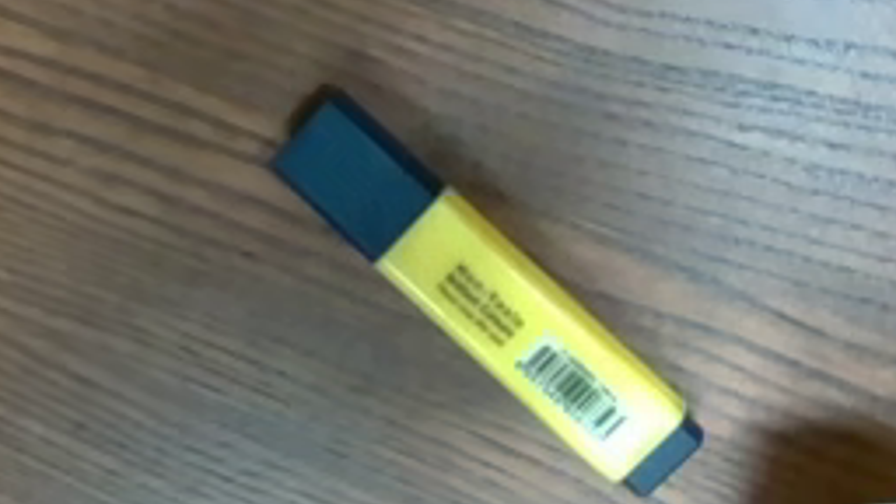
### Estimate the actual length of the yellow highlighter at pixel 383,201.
The longest measurement of the yellow highlighter at pixel 383,201 is around 114 millimeters.

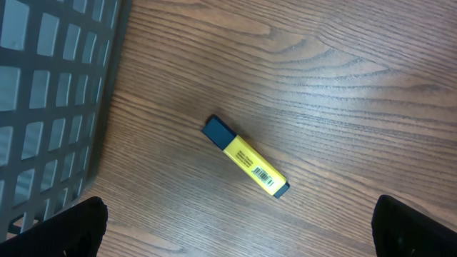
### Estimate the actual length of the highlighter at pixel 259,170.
The longest measurement of the highlighter at pixel 259,170 is around 114 millimeters.

